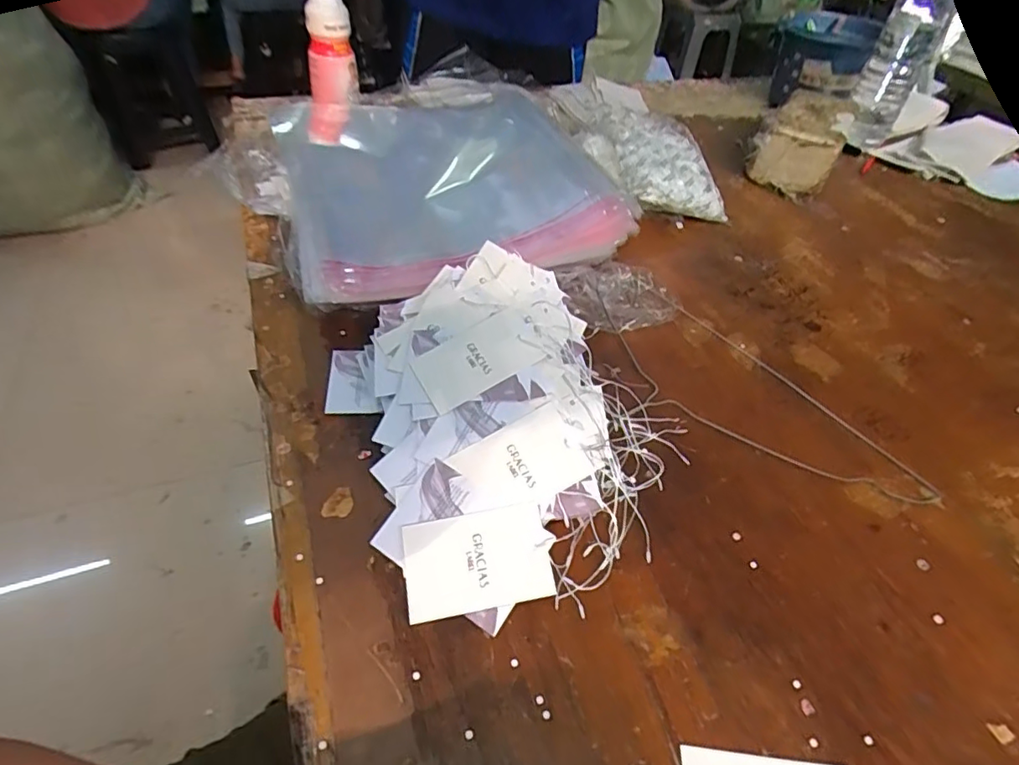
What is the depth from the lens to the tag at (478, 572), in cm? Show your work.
Opposite edges: (403, 573), (552, 544)
True size across the line of sight ≈ 9.7 cm
Size in the image = √((552 − 403)² + (573 − 544)²) = 152 px
Focal length ≈ 550 px
Distance from the camera = focal length × true size ÷ size in the image = 550 × 9.7 ÷ 152 = 35.1 cm
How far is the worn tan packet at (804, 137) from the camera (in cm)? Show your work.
Opposite edges: (828, 94), (785, 196)
True size across the line of sight ≈ 16.3 cm
Size in the image = √((828 − 785)² + (196 − 94)²) = 111 px
Distance from the camera = focal length × true size ÷ size in the image = 550 × 16.3 ÷ 111 = 80.8 cm
